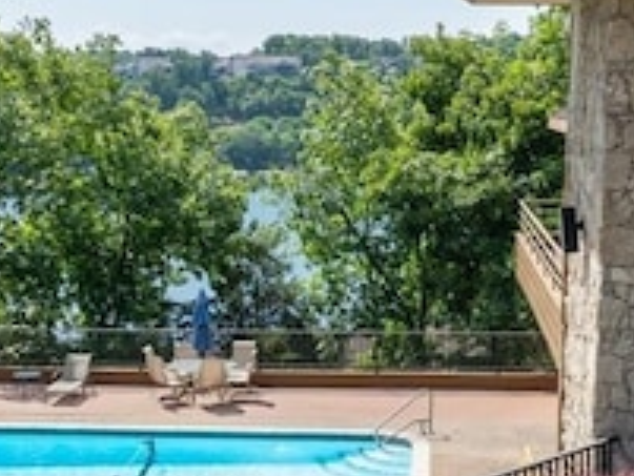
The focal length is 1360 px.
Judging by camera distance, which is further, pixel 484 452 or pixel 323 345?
pixel 323 345

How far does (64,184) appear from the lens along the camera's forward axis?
26.9m

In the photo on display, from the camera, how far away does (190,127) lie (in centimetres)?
2854

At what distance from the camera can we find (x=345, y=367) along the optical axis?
72.8ft

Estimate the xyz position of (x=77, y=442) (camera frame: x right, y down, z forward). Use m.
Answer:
(-3.35, 2.87, 18.90)

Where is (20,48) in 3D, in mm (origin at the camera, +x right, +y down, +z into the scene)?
(-5965, -3793, 27599)

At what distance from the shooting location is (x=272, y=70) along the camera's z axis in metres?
77.9

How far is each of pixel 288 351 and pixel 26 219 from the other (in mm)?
7405

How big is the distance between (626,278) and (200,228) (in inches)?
665

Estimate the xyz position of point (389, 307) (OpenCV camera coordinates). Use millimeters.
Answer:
(1462, 1407, 27442)

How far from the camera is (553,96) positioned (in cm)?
2438

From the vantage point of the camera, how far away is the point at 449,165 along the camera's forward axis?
81.5 feet

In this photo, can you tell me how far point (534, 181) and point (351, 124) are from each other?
535 cm

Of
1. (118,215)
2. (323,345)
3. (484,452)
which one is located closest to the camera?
(484,452)

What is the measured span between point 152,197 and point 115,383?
5.56m

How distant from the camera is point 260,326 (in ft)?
91.0

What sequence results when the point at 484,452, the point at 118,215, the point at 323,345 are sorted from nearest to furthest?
the point at 484,452
the point at 323,345
the point at 118,215

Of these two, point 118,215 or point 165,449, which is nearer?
point 165,449

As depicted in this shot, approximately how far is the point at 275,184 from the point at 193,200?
2.47 m

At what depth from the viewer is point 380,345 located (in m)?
22.1

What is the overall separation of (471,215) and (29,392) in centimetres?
851

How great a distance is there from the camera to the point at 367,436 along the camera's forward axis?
61.3 ft
